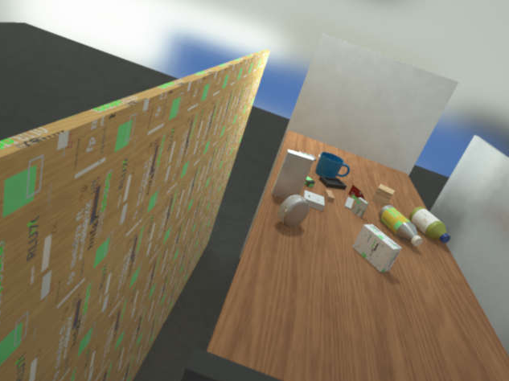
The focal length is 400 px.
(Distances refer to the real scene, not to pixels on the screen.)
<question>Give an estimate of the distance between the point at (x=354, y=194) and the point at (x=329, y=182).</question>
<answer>95 millimetres.</answer>
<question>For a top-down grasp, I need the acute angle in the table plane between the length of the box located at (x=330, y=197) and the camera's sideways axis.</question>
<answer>88 degrees.</answer>
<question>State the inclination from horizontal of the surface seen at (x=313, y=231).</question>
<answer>0 degrees.</answer>
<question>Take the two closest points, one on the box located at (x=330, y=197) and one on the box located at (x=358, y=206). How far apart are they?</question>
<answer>65 millimetres.</answer>
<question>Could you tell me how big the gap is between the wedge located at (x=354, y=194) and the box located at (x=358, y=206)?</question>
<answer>95 millimetres.</answer>
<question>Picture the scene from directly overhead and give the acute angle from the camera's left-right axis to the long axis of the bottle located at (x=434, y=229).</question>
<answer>71 degrees.</answer>
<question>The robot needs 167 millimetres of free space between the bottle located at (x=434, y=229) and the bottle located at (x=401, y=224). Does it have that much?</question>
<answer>No.</answer>
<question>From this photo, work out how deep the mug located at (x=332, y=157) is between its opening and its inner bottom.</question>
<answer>74 millimetres.</answer>
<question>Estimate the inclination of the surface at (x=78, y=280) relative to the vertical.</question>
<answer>0 degrees.</answer>
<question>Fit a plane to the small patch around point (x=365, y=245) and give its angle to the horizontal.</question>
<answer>90 degrees.</answer>
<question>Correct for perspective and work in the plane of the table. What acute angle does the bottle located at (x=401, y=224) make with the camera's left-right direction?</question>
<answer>70 degrees.</answer>
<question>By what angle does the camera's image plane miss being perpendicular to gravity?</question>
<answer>66 degrees.</answer>
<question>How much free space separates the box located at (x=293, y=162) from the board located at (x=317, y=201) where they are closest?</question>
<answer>18 millimetres.</answer>
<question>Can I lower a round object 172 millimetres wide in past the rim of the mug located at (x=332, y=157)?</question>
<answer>No.</answer>
